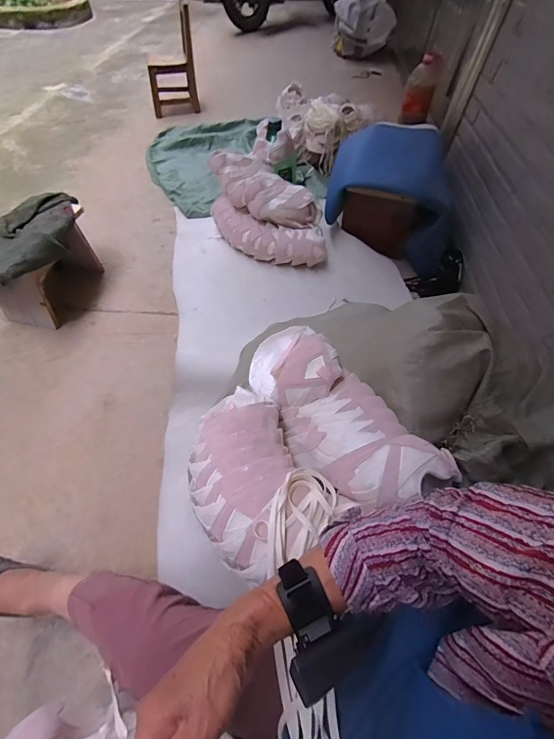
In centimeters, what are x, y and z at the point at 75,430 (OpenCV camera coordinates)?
(-52.2, 15.8, 93.8)

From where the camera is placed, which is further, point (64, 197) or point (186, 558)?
point (64, 197)

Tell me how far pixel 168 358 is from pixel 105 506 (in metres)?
0.423

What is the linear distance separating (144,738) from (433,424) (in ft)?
1.763

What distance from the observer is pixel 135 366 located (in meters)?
1.035

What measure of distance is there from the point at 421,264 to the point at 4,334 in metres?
1.426

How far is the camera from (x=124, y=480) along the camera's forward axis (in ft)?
2.802

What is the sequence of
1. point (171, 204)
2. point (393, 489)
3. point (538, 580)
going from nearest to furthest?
point (538, 580) < point (393, 489) < point (171, 204)

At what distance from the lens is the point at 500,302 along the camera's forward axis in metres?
1.064

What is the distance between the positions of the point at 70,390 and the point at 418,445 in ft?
3.055

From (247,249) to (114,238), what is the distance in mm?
570

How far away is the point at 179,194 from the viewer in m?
1.632

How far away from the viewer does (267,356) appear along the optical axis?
76.0cm

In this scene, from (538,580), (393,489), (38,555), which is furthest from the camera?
(38,555)

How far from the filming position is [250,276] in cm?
131.6

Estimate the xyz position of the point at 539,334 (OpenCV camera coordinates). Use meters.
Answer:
(0.645, -0.085, 0.886)

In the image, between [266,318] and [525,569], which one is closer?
[525,569]

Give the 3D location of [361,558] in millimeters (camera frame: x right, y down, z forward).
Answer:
(71, 159, 304)

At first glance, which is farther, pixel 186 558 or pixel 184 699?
pixel 186 558

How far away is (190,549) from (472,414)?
62.8cm

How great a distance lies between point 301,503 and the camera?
0.451 metres

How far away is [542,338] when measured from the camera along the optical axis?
0.875 meters

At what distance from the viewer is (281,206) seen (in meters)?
1.257
